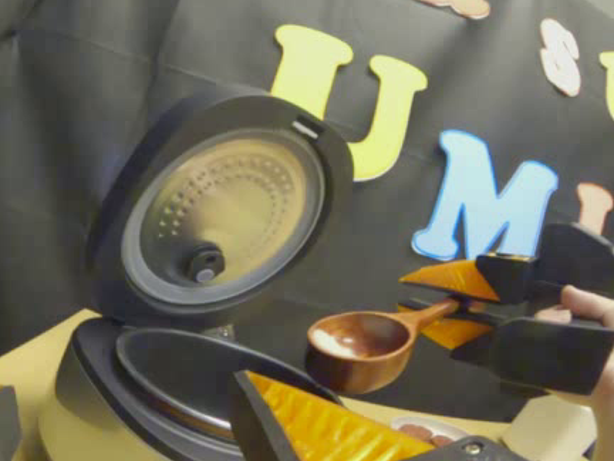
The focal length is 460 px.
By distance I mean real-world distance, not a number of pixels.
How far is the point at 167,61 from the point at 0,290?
0.61m

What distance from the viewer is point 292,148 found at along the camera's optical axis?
15.66 inches

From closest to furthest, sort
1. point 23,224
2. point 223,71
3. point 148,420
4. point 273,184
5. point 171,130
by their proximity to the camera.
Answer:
point 148,420 < point 171,130 < point 273,184 < point 23,224 < point 223,71

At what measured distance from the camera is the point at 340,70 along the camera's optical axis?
0.94 metres

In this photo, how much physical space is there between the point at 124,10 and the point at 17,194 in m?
0.49

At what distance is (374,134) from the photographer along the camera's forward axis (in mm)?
942

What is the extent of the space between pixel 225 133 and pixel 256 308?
0.754 ft

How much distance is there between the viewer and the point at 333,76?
36.54 inches

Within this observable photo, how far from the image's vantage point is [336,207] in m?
0.46

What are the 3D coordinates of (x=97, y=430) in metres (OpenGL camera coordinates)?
(-0.109, -0.142, -0.229)

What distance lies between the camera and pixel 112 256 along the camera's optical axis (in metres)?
0.33

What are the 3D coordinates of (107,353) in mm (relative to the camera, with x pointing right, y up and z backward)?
(-133, -104, -291)

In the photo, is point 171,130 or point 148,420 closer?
point 148,420

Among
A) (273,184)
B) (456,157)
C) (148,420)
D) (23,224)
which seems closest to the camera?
(148,420)

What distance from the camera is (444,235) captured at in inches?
39.01

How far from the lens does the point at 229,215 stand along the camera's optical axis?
1.331ft

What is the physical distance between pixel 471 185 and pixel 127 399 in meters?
0.93

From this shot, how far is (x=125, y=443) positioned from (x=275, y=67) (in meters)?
0.85

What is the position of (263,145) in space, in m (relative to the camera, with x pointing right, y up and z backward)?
(-0.036, 0.081, -0.380)

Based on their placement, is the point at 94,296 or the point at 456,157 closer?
the point at 94,296

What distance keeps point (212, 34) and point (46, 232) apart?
0.57m

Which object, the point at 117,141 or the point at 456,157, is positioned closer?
the point at 117,141

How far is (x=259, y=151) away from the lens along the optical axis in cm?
38.3
